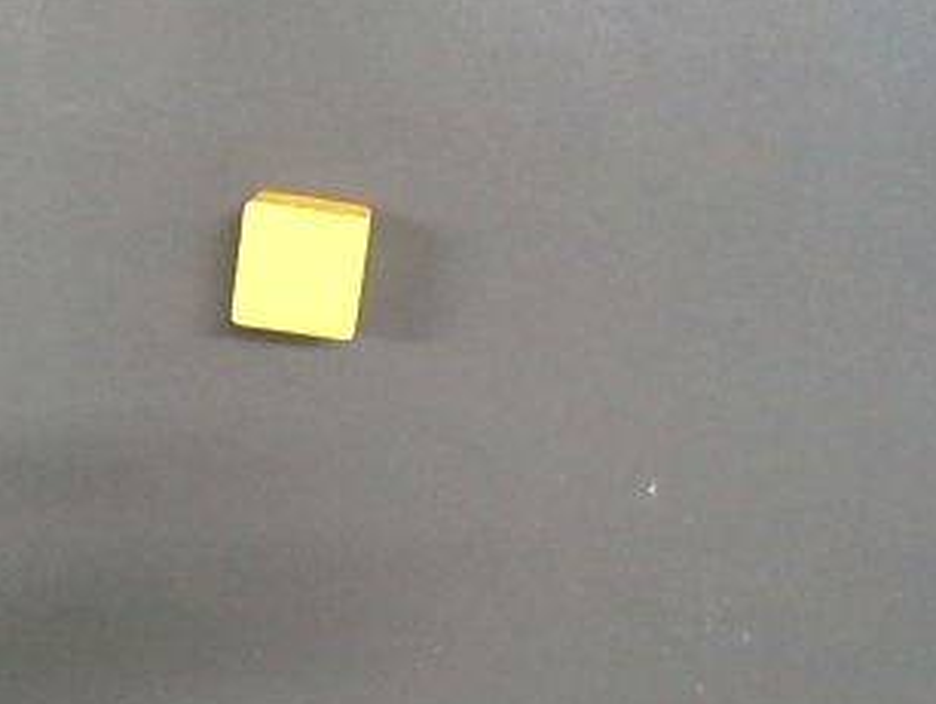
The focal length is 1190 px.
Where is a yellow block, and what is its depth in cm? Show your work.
Location: (298, 267)
Opposite edges: (293, 331), (309, 198)
Span in the image = √((309 - 293)² + (331 - 198)²) = 134 px
True span ≈ 5.4 cm
Distance from the camera = focal length · true span / span in the image = 1190 · 5.4 / 134 = 48.0 cm
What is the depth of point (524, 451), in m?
0.54
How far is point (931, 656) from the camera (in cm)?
56.3
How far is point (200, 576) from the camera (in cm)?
55.4
